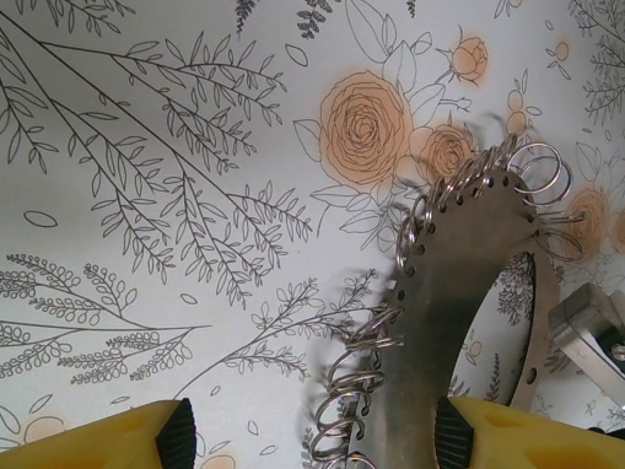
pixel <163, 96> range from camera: 5 in
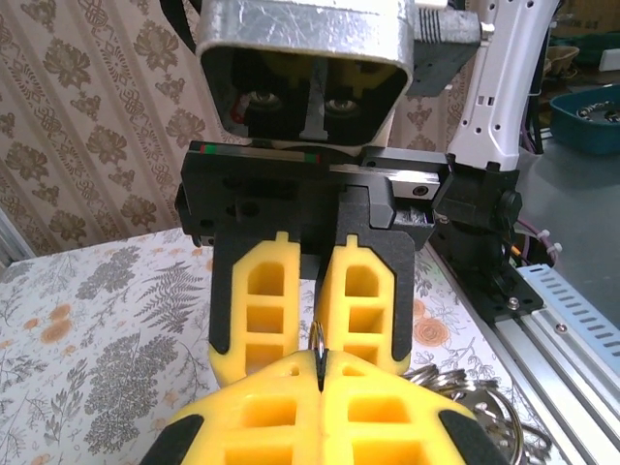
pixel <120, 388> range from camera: 17 in
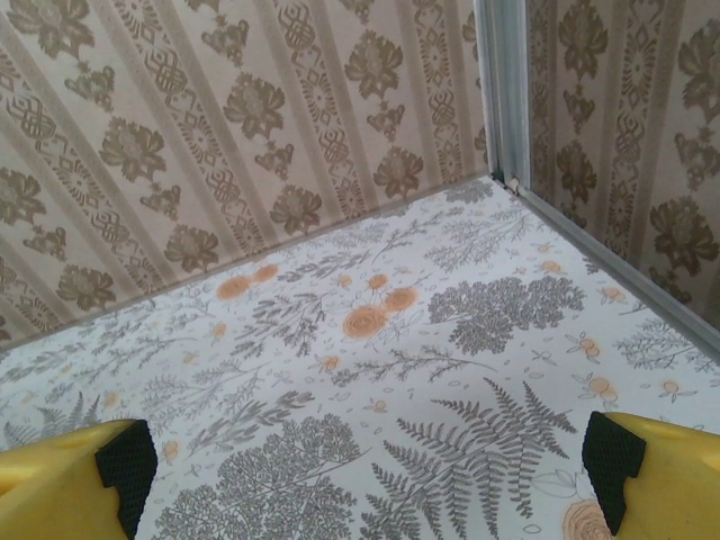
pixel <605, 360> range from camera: 13 in
